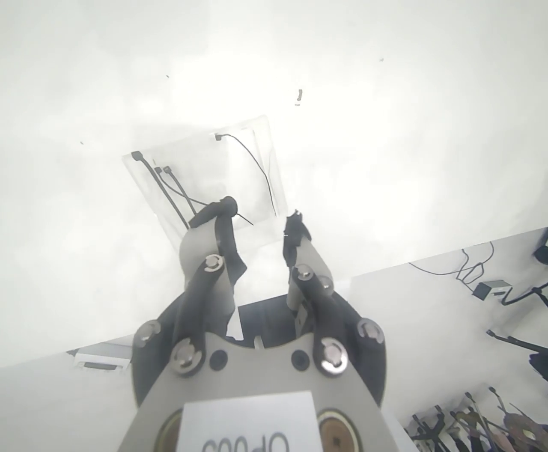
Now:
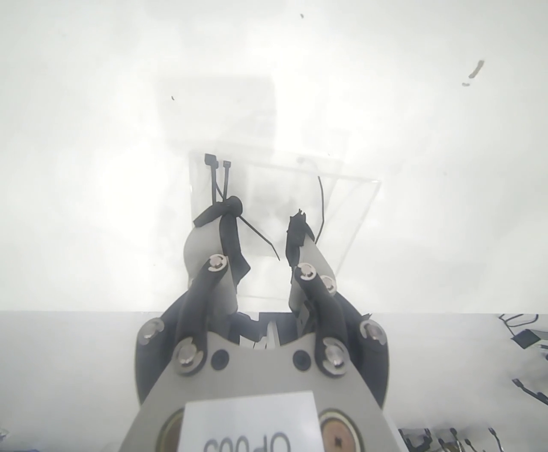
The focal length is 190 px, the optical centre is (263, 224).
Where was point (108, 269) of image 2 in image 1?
[52, 305]
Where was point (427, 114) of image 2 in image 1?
[282, 126]
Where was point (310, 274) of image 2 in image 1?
moved
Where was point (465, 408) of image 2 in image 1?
[460, 373]
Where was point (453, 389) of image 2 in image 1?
[444, 357]
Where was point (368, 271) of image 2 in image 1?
hidden
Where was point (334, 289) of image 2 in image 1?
moved
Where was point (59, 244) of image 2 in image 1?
out of view
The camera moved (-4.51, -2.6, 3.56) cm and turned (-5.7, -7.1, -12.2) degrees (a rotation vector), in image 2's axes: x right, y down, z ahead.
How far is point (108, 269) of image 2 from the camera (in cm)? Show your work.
In image 1: (52, 305)
Lens distortion: small
Corrected for the turn = (52, 305) rotated by (5.7, 7.1, 12.2) degrees = (94, 239)
Disparity in y = 239 − 269 = -30 px
Pixels from centre = 239 − 224 = 15 px
Depth = (focal length × move down − pixels from centre × move ahead) / disparity = (190 × (-2.6) − 15 × 3.56) / (-30) = (-494 − 53.4) / (-30) = -547.4 / (-30) = 18.2 cm
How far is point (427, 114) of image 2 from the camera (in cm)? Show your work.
In image 1: (282, 126)
Lens distortion: small
Corrected for the turn = (282, 126) rotated by (5.7, 7.1, 12.2) degrees = (332, 107)
Disparity in x = 332 − 427 = -95 px
Pixels from centre = 332 − 263 = 69 px
Depth = (focal length × move right − pixels from centre × move ahead) / disparity = (190 × (-4.51) − 69 × 3.56) / (-95) = (-856.9 − 245.64) / (-95) = -1102.54 / (-95) = 11.6 cm
